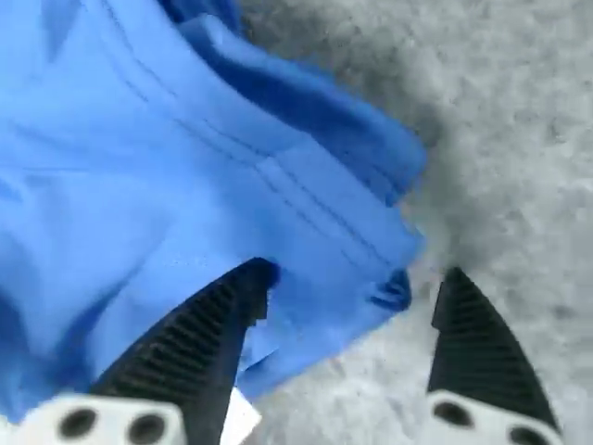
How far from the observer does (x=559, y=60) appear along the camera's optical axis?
0.315ft

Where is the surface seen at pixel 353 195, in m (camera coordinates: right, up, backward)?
(0.016, 0.005, -0.106)

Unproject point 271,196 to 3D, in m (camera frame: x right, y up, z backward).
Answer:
(-0.006, 0.006, -0.118)

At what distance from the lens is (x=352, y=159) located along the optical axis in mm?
111

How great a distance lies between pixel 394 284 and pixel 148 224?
0.267 feet

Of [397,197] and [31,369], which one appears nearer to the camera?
[397,197]

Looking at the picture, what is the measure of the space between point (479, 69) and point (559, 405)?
101 mm

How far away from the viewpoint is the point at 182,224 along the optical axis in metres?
0.136

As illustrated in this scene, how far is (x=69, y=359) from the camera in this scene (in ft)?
0.505

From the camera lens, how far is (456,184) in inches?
4.40

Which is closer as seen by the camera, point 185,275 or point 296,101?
point 296,101

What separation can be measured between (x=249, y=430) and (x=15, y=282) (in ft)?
0.336

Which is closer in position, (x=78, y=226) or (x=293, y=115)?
(x=293, y=115)

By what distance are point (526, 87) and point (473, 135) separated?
16 mm

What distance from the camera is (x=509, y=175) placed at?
0.108 meters

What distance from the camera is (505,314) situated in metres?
0.121

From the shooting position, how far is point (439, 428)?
73mm

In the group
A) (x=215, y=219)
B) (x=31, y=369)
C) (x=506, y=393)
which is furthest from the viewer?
(x=31, y=369)

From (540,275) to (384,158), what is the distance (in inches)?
2.10

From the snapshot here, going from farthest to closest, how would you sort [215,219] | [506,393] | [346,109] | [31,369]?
[31,369]
[215,219]
[346,109]
[506,393]

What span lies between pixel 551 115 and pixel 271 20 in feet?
0.240

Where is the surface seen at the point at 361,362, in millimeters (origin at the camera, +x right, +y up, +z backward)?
(24, -49, -141)

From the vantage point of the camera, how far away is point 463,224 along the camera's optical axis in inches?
4.53
